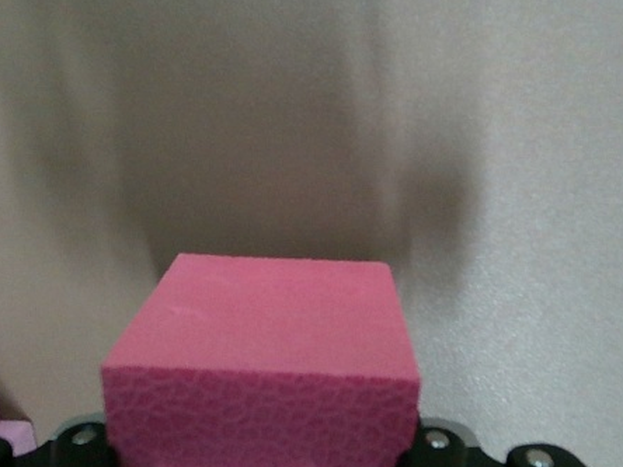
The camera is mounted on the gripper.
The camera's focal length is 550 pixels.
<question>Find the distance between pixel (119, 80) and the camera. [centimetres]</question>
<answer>16.3 centimetres</answer>
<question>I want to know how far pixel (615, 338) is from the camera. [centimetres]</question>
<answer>16.8 centimetres</answer>
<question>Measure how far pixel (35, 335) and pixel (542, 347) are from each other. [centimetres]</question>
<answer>17.3 centimetres</answer>
